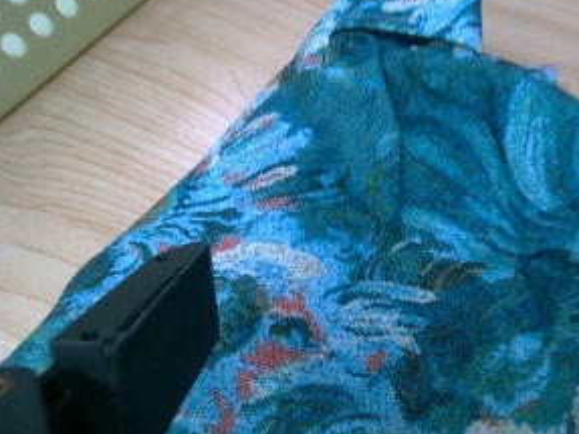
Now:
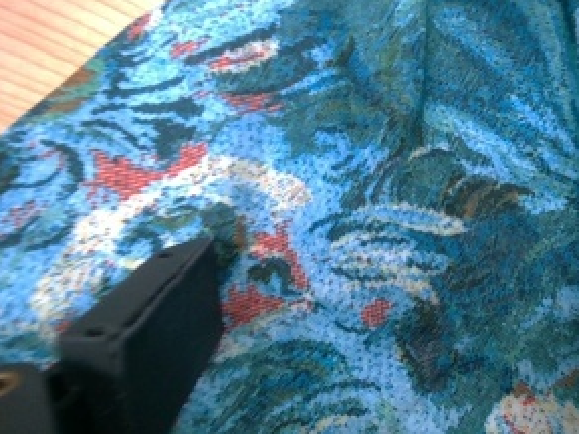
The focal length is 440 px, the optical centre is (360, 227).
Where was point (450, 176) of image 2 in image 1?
[422, 262]
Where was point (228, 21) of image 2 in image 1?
[262, 155]
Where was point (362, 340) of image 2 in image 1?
[365, 382]
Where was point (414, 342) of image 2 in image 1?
[404, 383]
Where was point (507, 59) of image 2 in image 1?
[460, 172]
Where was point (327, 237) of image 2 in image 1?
[339, 302]
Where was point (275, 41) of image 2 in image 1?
[294, 166]
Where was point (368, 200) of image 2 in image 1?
[366, 277]
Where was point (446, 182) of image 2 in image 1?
[419, 266]
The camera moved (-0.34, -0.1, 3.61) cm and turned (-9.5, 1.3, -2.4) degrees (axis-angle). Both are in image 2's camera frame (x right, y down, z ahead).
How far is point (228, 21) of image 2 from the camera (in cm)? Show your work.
Same point in image 1: (262, 155)
Lens distortion: small
With the camera's turn undone = (262, 155) rotated by (9.5, -1.3, 2.4) degrees = (252, 72)
Parallax in y = 72 - 21 = 51 px
Pixels from centre = 72 - 227 = -155 px
Depth = (focal length × move down - pixels from centre × move ahead) / parallax = (440 × (-0.1) - (-155) × 3.61) / 51 = (-44 - (-559.55)) / 51 = 515.55 / 51 = 10.1 cm
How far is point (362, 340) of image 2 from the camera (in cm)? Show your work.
Same point in image 1: (365, 382)
Lens distortion: small
With the camera's turn undone = (365, 382) rotated by (9.5, -1.3, 2.4) degrees = (350, 304)
Parallax in y = 304 - 340 = -36 px
Pixels from centre = 304 - 227 = 77 px
Depth = (focal length × move down - pixels from centre × move ahead) / parallax = (440 × (-0.1) - 77 × 3.61) / (-36) = (-44 - 277.97) / (-36) = -321.97 / (-36) = 8.9 cm
